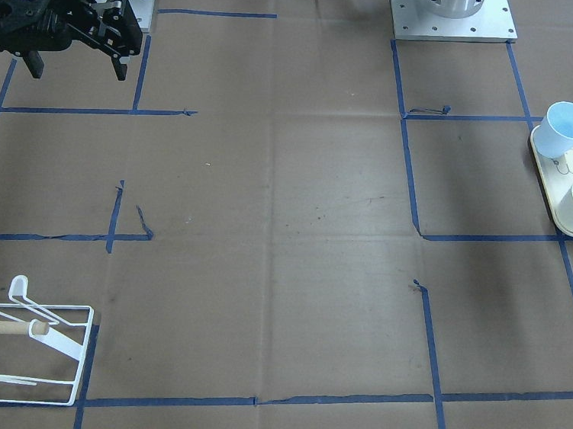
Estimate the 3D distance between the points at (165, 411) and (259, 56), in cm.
63.6
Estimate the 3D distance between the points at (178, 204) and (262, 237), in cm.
15.1
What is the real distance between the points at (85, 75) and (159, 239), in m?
0.369
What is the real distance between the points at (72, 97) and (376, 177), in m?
0.571
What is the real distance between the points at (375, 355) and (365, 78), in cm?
51.2
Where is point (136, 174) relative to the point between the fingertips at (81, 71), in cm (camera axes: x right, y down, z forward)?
-3.5, 12.5, 29.6
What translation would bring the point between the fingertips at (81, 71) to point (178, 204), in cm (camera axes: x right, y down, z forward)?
4.1, 17.5, 27.1
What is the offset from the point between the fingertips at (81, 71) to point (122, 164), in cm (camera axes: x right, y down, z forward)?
-6.3, 10.9, 30.7
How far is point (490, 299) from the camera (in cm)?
82.4
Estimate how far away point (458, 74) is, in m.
1.043
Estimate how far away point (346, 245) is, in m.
0.852
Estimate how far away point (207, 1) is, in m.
1.099
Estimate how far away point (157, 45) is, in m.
1.040
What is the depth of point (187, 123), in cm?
95.3
